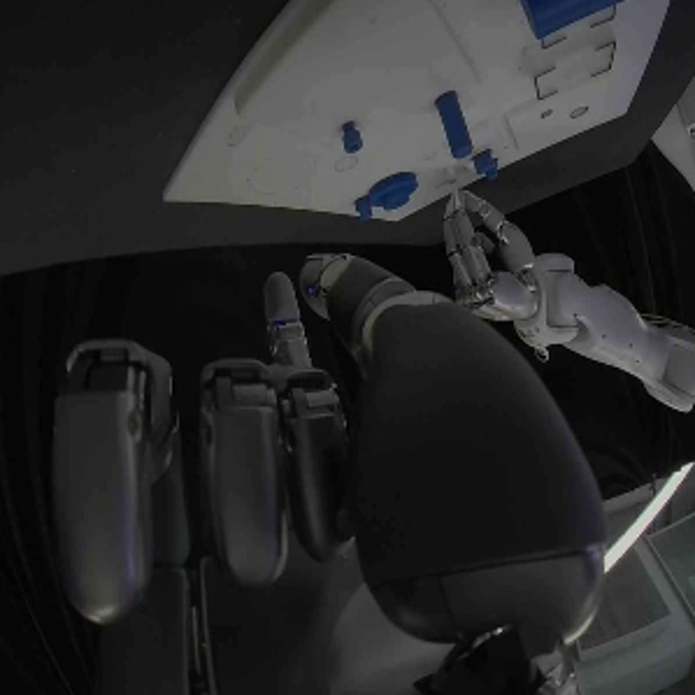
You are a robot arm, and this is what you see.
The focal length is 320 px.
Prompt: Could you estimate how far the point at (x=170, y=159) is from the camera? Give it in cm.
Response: 18.4 centimetres

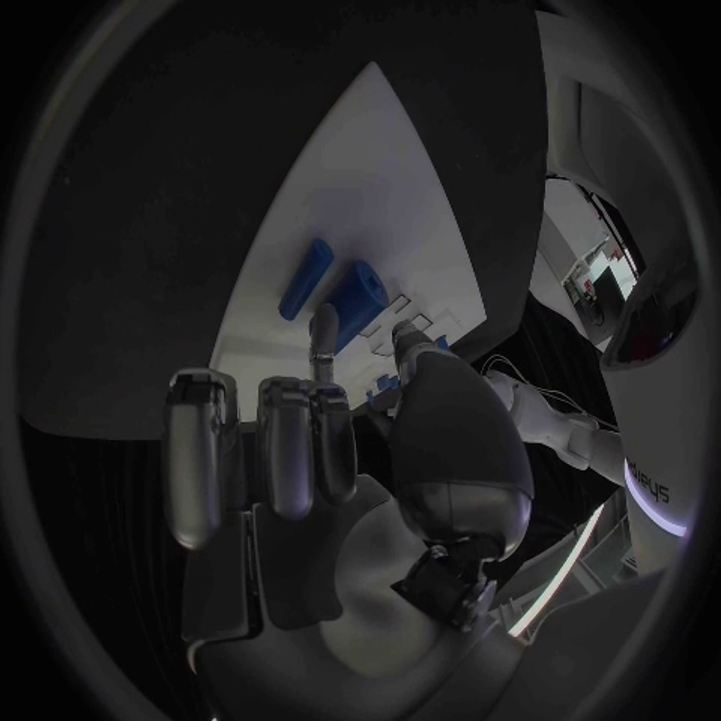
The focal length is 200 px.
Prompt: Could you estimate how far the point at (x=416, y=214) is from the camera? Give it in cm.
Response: 12.0 centimetres

